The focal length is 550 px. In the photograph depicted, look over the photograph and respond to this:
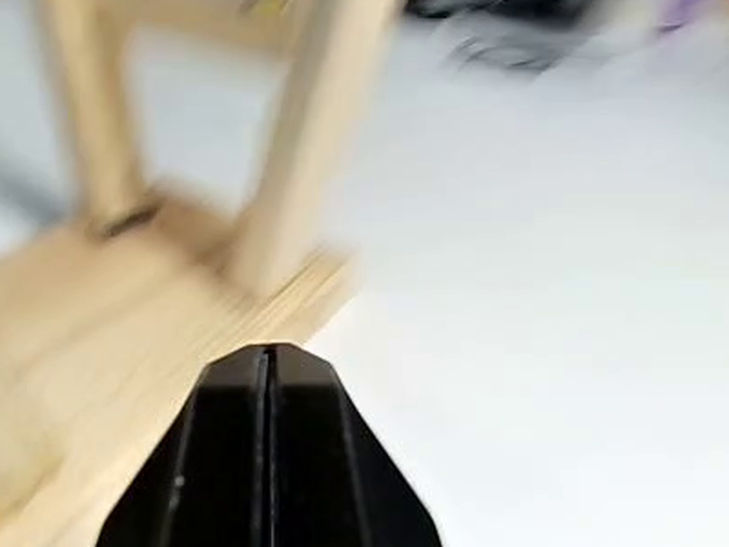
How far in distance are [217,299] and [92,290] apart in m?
0.054

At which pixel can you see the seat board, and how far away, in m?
(64, 350), 0.196 m

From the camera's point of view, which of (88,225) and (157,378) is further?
(88,225)

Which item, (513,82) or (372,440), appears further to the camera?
(513,82)

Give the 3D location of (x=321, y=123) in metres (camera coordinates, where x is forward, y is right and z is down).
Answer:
(0.187, -0.015, -0.049)

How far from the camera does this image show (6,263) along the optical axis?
0.231m

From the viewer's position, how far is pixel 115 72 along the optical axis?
22.3cm

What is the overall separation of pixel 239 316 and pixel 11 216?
0.170 metres

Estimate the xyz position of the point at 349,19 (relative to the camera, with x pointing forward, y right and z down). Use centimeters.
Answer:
(16.8, -0.5, -7.3)

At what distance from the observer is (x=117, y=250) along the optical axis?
24.6 centimetres

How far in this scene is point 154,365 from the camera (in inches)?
7.71

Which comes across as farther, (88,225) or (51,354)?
(88,225)

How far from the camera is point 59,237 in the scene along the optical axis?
249mm

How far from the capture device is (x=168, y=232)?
26.1 centimetres

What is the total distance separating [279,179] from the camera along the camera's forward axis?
7.91 inches

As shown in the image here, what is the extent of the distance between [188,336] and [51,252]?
0.287ft

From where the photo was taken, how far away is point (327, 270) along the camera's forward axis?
0.831 feet

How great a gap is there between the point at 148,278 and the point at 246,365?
0.552 feet
